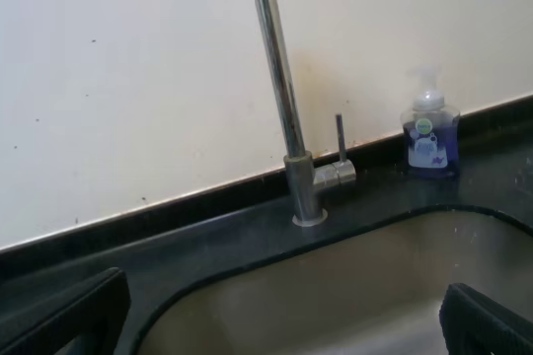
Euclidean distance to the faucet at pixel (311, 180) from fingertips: 0.34m
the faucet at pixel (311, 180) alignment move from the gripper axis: 0.03m to the right and 0.13m down
